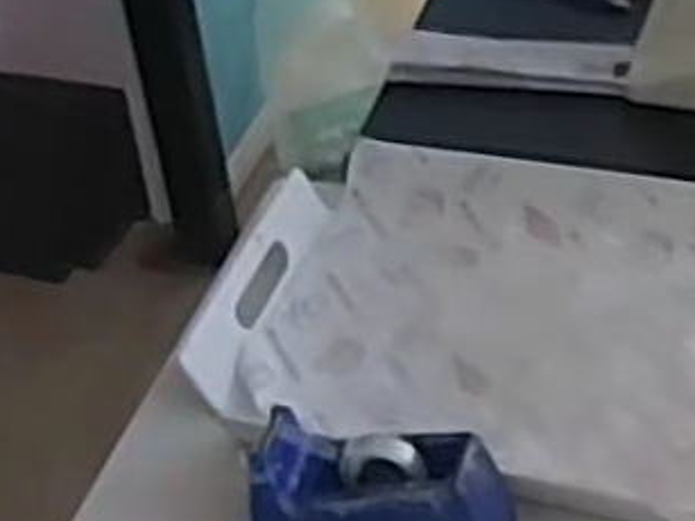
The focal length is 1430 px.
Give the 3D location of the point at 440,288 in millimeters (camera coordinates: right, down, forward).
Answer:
(60, 18, 930)

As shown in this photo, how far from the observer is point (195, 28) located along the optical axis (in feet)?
7.050

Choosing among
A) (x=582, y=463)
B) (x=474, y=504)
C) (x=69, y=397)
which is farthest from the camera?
(x=69, y=397)

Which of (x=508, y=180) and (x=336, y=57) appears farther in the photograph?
(x=336, y=57)

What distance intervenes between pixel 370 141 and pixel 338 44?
5.224 feet

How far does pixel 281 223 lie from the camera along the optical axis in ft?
3.149

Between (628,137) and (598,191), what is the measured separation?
9.3 centimetres

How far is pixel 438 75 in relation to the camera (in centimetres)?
109.3

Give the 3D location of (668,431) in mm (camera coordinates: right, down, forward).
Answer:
(182, 96, 810)

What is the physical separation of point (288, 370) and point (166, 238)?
1.551 metres

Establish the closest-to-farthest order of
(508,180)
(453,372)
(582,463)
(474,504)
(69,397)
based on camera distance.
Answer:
(474,504)
(582,463)
(453,372)
(508,180)
(69,397)

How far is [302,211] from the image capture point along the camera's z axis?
0.970m

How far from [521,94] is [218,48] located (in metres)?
1.204

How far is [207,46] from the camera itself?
2.180 m

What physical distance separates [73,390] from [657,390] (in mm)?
1669

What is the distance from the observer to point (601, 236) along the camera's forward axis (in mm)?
952

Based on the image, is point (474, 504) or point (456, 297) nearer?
point (474, 504)

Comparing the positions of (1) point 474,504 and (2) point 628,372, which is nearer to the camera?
(1) point 474,504

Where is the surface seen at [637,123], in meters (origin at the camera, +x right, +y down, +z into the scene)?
(0.213, -0.101, 1.040)

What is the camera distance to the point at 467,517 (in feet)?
2.345

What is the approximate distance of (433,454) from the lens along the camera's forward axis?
0.740m

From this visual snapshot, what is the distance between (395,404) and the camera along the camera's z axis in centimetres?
86.8

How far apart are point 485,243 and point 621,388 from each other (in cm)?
15.7
